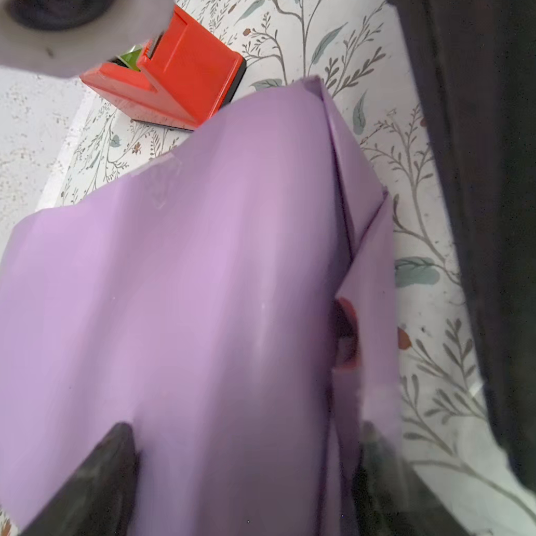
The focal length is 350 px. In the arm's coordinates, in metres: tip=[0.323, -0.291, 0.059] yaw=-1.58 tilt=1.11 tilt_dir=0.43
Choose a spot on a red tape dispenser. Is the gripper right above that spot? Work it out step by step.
Red tape dispenser: pixel (185, 80)
Spot straight below the gripper: (244, 444)
Offset right in the picture ≈ -0.068 m
Offset up in the picture ≈ 0.205 m
Picture right, in the arm's axes = (cos(yaw), sin(yaw)) = (cos(-1.58), sin(-1.58)) = (-0.009, -1.000)
Picture up, in the arm's axes = (-sin(yaw), cos(yaw)) = (1.000, -0.009)
Move = offset right × picture right + offset up × picture up = -0.068 × (-0.009, -1.000) + 0.205 × (1.000, -0.009) = (0.206, 0.066) m
New position = tip + move = (0.323, -0.291) + (0.206, 0.066) = (0.529, -0.225) m
Length of the move = √(0.206² + 0.066²) = 0.216 m
Lined up (within 0.02 m)? 0.216 ≥ 0.02, so no
